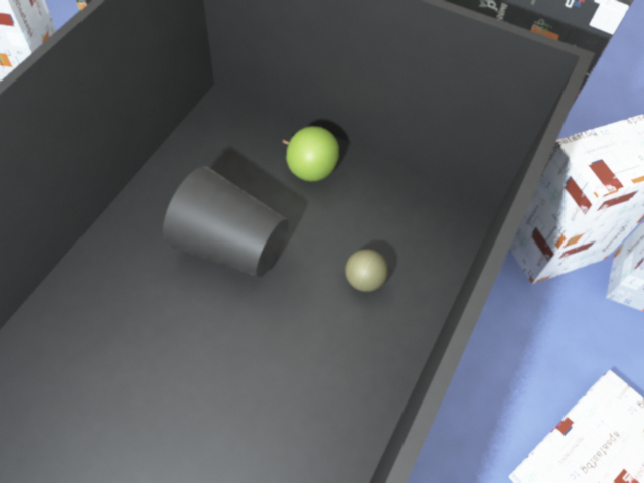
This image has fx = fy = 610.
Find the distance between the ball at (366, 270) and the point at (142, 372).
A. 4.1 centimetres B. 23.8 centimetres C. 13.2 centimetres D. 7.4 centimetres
B
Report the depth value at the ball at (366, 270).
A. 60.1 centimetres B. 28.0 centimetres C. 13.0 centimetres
A
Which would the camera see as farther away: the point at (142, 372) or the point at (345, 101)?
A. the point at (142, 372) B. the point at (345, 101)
B
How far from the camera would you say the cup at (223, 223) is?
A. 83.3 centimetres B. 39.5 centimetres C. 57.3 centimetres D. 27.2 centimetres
C
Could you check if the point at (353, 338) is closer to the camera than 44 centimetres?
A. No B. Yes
A
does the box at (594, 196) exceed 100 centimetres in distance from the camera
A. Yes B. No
B
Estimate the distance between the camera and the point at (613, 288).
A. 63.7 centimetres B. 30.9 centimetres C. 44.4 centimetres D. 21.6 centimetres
A
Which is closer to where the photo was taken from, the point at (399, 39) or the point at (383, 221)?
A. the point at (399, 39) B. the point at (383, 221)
A
